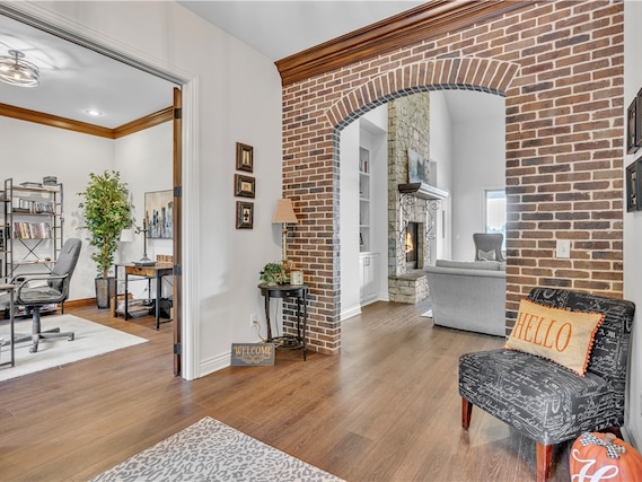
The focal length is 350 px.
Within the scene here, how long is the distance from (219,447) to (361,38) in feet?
11.0

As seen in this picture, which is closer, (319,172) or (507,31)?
(507,31)

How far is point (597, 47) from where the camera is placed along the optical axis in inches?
90.3

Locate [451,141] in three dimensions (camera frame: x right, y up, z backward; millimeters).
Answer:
(3715, 2824, -10065)

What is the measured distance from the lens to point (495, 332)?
4.13 m

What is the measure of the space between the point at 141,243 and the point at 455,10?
540 centimetres

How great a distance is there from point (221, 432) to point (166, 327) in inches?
110

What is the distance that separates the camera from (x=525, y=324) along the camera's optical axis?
6.95ft

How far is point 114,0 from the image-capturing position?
241cm

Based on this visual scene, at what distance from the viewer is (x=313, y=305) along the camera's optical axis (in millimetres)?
3665

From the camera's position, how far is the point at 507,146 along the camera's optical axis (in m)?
2.62

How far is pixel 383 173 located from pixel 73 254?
485 cm

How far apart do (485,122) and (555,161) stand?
821 cm

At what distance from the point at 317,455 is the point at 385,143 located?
550cm

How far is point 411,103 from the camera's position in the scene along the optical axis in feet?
23.4

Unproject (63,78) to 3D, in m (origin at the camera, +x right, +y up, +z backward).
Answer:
(-3.03, 1.91, -4.10)

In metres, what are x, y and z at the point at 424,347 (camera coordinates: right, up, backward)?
(1.11, -1.13, -3.78)

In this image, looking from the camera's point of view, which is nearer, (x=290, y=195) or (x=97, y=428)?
(x=97, y=428)

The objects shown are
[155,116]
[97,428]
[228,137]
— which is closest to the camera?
[97,428]

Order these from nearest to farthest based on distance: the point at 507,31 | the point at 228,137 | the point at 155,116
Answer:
the point at 507,31, the point at 228,137, the point at 155,116

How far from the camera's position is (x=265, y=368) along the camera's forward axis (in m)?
3.16

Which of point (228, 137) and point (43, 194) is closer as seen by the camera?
point (228, 137)

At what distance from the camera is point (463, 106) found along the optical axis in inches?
362
